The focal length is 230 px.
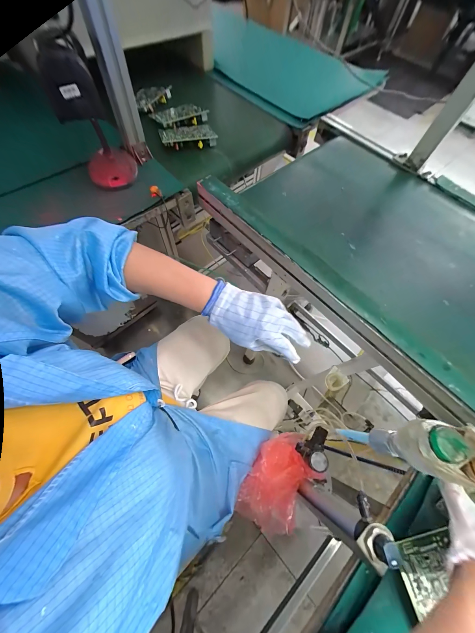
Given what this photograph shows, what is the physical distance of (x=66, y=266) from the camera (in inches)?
10.89

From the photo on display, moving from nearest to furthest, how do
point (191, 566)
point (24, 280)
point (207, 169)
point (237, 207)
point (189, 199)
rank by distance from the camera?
point (24, 280)
point (237, 207)
point (189, 199)
point (207, 169)
point (191, 566)

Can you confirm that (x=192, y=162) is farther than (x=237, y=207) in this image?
Yes

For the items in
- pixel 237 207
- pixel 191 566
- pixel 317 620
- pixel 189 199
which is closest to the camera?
pixel 317 620

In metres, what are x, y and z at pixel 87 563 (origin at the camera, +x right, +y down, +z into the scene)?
(-0.099, 0.163, 0.152)

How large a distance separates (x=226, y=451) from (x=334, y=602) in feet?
0.849

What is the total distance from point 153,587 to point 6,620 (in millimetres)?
104

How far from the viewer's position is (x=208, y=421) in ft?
1.616

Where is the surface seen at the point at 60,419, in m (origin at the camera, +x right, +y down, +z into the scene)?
(-0.158, 0.092, 0.205)

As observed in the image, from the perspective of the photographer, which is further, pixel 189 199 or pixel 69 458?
pixel 189 199

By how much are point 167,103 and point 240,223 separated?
1.774 feet

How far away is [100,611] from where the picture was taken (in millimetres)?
137

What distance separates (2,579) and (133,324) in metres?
1.057

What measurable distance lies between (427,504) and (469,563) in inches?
3.69

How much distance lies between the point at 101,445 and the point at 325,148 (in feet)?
2.503

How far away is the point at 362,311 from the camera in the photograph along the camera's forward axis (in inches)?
15.54

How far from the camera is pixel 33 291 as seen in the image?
22.4cm

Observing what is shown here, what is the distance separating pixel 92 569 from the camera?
15.2 cm

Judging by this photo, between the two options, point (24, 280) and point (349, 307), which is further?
point (349, 307)

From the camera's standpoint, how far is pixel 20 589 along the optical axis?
0.123 metres

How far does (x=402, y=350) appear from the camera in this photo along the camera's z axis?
36.6 centimetres

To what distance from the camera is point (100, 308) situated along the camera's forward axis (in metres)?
0.364

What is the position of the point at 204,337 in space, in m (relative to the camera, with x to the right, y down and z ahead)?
(-0.088, 0.056, 0.610)
